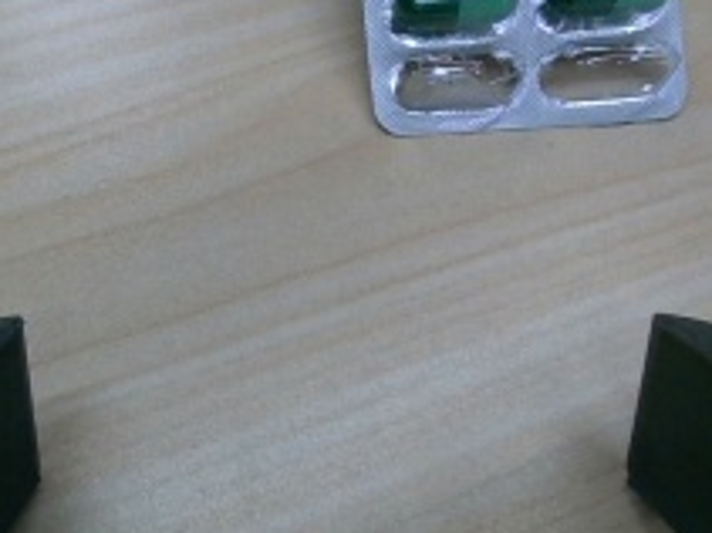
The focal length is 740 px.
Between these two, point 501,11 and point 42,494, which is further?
point 501,11

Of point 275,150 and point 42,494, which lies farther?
point 275,150

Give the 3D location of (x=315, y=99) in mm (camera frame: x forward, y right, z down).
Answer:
(137, -8, -31)

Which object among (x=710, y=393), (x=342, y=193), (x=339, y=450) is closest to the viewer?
(x=710, y=393)

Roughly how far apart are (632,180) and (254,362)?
73 millimetres

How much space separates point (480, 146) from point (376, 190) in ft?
0.07

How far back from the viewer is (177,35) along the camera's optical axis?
0.14 m

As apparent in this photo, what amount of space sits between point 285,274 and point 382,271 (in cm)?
1.6

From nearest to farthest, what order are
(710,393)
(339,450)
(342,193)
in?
(710,393)
(339,450)
(342,193)

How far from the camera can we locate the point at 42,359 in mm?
105

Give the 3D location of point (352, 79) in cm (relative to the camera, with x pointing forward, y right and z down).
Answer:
(14.0, -0.1, -3.5)

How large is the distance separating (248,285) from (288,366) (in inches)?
0.60

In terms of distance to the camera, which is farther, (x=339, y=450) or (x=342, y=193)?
(x=342, y=193)

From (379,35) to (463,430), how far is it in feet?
0.24

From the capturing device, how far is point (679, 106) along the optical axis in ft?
0.47

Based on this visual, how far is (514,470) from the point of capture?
10.4 centimetres

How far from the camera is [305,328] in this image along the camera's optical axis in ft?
0.37

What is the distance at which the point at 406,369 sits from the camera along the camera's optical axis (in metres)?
0.11

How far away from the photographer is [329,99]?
0.449 feet

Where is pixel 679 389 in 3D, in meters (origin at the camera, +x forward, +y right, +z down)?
(0.085, 0.036, 0.014)

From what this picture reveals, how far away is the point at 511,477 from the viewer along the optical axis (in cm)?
10.3

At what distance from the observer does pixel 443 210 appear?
126 millimetres
